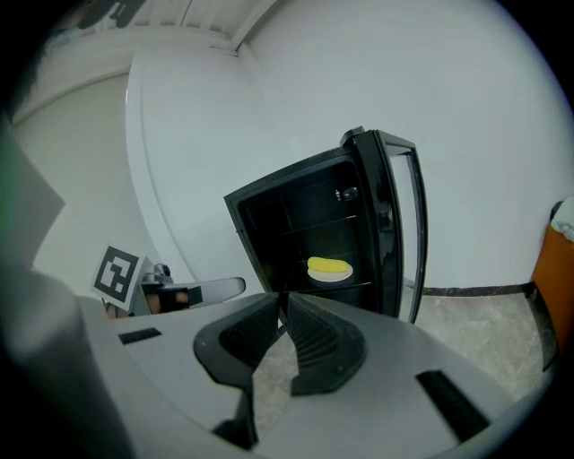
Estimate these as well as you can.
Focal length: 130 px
How far does the camera sit from the spot at x=184, y=262, in millimeters? A rough figure will do. 603 mm
Depth difference? the spot at x=272, y=274 vs. the spot at x=255, y=196. In millimeters, please. A rough figure will do. 89 mm
Judge whether the spot at x=371, y=192 lies more than 100 mm away from the camera. (Y/N) Y
Tell me the distance from the viewpoint to the spot at x=235, y=203. In millimeters, please. A rough figure will do. 392 mm
Give me the depth of the spot at x=179, y=137. In millimeters, please. A rough figure will do. 596 mm
Estimate the distance between the camera and the spot at x=186, y=246. In millimeters, please. A rough figure will do. 622 mm
Between the spot at x=255, y=196 and the spot at x=184, y=262, what's the distance, in millimeters? A rough figure will do. 570 mm
